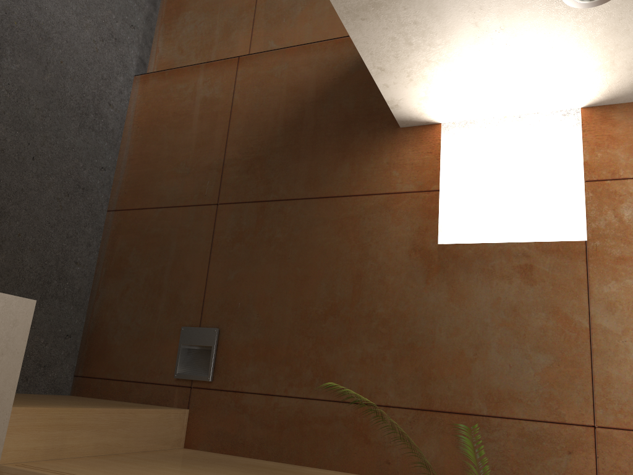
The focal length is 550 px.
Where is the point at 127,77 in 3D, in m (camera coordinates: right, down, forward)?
(-1.21, -1.03, 3.51)

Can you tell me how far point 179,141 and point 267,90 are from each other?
61 cm

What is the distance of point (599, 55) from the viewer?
2023 millimetres

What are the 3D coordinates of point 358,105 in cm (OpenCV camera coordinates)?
(22, -68, 283)

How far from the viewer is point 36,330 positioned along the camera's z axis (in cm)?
284

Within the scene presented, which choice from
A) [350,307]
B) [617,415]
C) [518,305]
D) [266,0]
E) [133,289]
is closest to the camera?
[617,415]

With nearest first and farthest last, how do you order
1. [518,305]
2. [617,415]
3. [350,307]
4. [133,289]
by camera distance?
1. [617,415]
2. [518,305]
3. [350,307]
4. [133,289]

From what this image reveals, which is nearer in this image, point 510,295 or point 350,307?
point 510,295

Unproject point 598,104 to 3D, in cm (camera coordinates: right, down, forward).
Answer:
(120, -57, 234)

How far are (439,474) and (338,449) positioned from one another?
0.44 metres

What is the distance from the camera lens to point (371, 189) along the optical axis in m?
2.66

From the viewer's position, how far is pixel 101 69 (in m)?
3.31

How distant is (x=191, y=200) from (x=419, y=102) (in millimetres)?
1379

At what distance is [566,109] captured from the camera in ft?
7.87

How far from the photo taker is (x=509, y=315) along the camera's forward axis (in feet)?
7.39

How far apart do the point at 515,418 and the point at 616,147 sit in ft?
3.88

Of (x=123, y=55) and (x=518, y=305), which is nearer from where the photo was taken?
(x=518, y=305)

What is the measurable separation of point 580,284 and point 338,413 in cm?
114

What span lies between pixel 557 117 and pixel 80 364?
9.10 ft

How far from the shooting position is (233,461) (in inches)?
93.4

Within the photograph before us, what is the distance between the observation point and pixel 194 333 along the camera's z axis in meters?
2.80

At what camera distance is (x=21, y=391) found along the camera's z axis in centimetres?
276

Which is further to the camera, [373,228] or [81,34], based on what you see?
[81,34]
